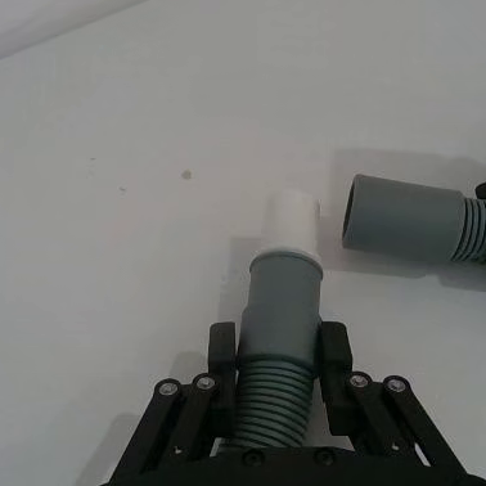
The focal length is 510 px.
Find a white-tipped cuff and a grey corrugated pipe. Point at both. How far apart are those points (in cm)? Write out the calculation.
White-tipped cuff: pixel (283, 295), depth ≈ 15.6 cm
Grey corrugated pipe: pixel (273, 409), depth ≈ 14.0 cm
Gap across the image ≈ 3.1 cm
Depth gap = 15.6 - 14.0 = 1.6 cm
Distance = sqrt(gap across the image^2 + depth gap^2) = sqrt(3.1^2 + 1.6^2) = 3.5 cm
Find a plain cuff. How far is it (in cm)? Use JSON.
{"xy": [404, 217], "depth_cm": 16.6}
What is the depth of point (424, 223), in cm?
16.5
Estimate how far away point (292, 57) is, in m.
0.28
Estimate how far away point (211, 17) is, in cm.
29.8
